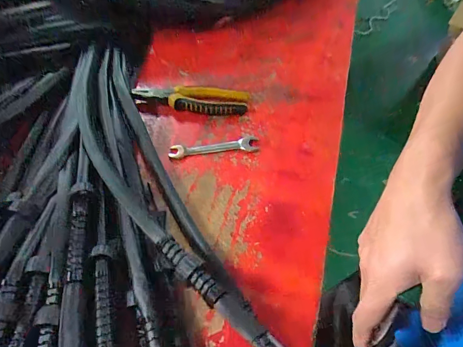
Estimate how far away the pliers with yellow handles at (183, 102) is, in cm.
58.2
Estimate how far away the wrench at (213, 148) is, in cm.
51.9
